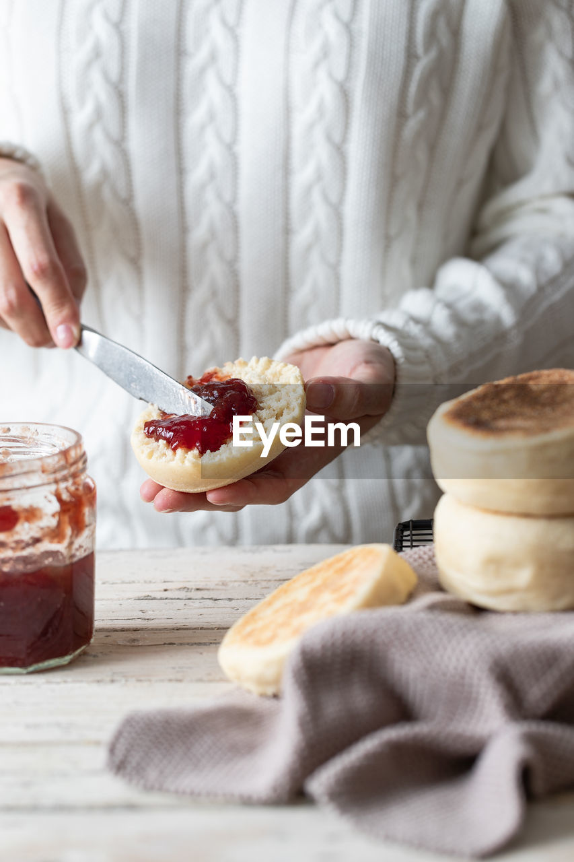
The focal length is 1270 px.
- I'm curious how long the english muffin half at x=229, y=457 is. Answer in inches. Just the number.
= 3.7
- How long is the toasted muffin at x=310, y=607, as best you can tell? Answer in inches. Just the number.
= 3.5
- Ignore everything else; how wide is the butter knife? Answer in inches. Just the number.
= 0.8
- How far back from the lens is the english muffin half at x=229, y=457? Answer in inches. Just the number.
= 25.7
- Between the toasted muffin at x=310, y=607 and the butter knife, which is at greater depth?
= butter knife
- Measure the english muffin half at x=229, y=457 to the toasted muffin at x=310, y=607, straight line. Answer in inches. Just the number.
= 5.1
